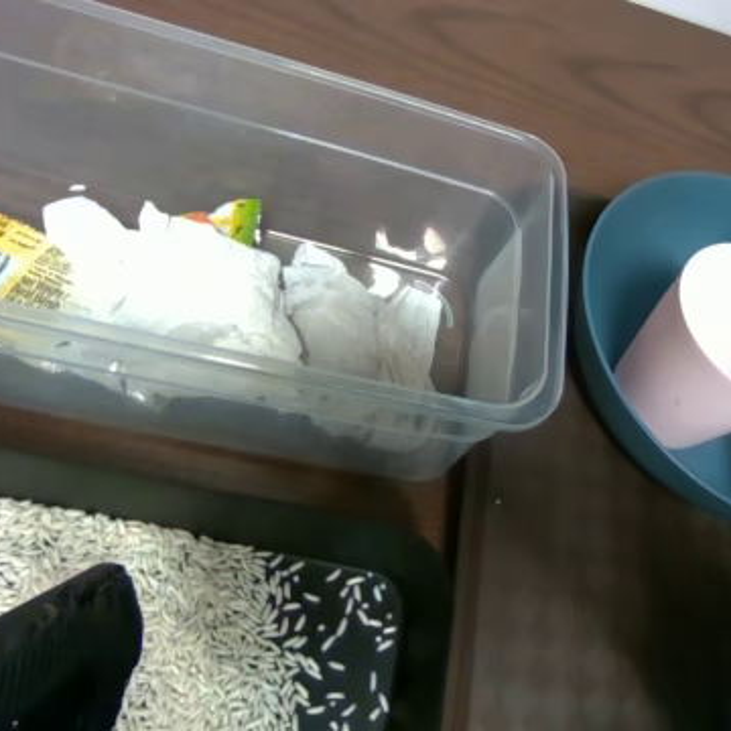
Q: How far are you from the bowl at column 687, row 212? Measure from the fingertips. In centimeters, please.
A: about 33.7 centimeters
